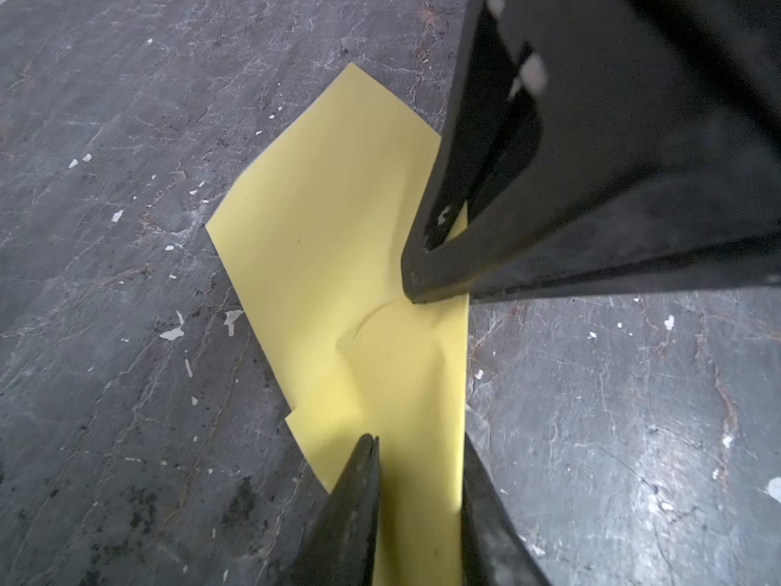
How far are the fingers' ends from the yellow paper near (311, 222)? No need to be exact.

94 mm.

